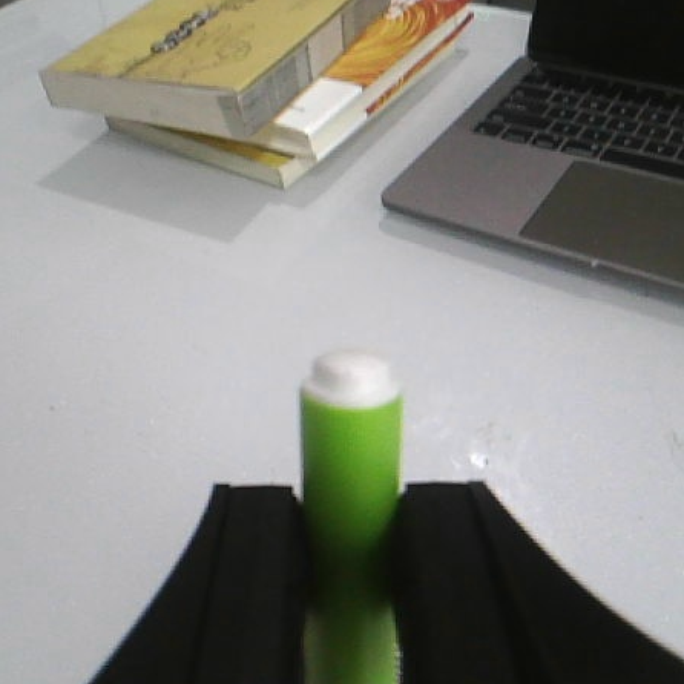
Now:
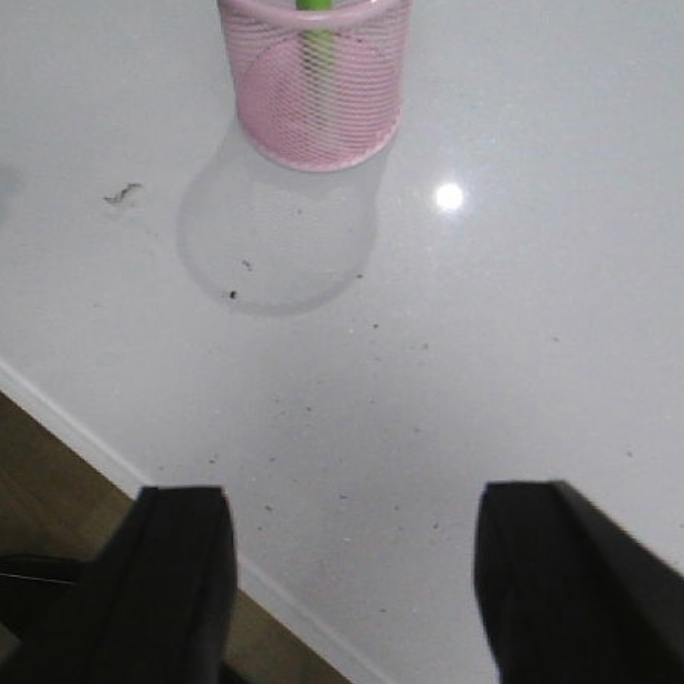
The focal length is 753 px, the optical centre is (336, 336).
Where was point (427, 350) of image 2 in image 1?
out of view
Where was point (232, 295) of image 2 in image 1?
out of view
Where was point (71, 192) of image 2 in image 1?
out of view
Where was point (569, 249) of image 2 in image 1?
out of view
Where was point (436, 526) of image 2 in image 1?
out of view
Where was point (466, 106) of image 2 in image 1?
out of view
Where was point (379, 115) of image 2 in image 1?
out of view
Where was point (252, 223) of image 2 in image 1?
out of view
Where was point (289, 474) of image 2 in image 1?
out of view
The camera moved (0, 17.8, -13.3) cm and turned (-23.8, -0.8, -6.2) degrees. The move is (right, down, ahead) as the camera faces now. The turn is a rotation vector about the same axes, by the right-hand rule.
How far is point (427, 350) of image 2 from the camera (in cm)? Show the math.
Match in image 1: out of view, so can't triangulate
Depth by eye ≈ 33.0 cm
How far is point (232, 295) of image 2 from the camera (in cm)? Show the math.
Match in image 1: out of view, so can't triangulate
Depth by eye ≈ 33.9 cm
